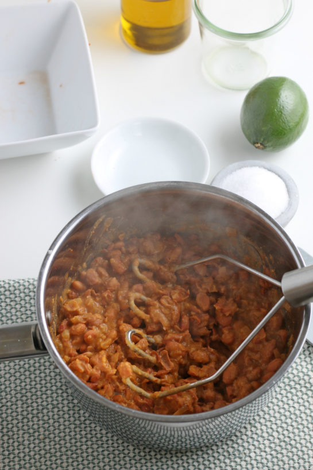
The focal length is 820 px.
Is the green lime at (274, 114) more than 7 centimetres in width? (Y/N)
N

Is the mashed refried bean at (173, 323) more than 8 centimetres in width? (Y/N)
Y

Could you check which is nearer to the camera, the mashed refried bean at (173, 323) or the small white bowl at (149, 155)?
Looks like the mashed refried bean.

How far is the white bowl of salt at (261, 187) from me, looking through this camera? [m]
About 0.643 metres from the camera.

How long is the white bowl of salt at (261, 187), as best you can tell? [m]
Roughly 0.065 metres at its longest.

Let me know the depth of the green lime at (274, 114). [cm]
That's 64.4 centimetres.

